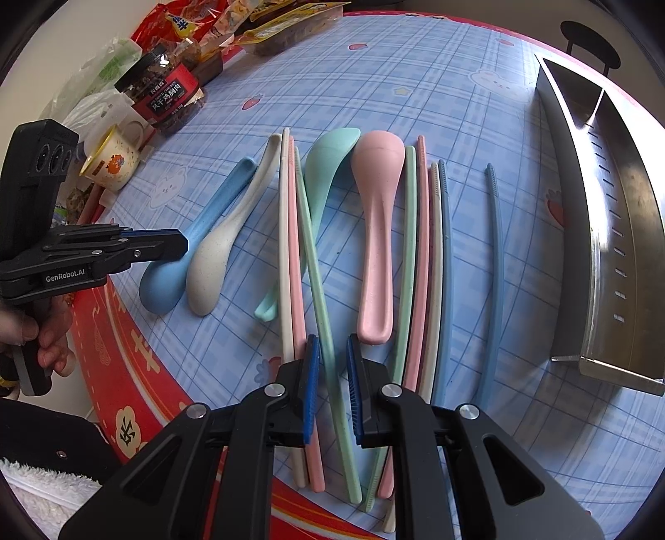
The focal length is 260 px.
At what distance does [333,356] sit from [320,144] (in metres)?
0.13

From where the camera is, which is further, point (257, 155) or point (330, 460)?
point (257, 155)

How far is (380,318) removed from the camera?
0.389 ft

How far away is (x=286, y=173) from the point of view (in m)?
0.15

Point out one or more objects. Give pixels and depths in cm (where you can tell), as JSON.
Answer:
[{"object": "green spoon", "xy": [329, 165], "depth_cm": 14.5}, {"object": "green chopstick", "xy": [316, 266], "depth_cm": 13.7}, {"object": "mug", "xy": [112, 162]}, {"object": "long steel utensil holder", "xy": [602, 207]}, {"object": "pink spoon", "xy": [376, 216], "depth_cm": 14.0}]

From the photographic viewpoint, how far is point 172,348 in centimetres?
16.7

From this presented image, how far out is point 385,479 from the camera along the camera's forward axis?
0.10 meters

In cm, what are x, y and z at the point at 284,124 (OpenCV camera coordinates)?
(-4.3, -14.2, 20.6)

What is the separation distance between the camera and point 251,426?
0.06 m

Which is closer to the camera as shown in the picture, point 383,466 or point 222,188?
point 383,466

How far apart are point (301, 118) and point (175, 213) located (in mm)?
153

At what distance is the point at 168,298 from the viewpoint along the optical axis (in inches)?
6.56

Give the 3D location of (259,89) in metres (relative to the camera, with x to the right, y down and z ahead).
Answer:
(-0.091, -0.238, 0.252)

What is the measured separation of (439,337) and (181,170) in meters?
0.30

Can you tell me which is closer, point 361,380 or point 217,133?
point 361,380

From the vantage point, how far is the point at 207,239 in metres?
0.16

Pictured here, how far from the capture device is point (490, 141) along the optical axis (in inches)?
5.59

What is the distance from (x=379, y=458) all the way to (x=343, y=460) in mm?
18
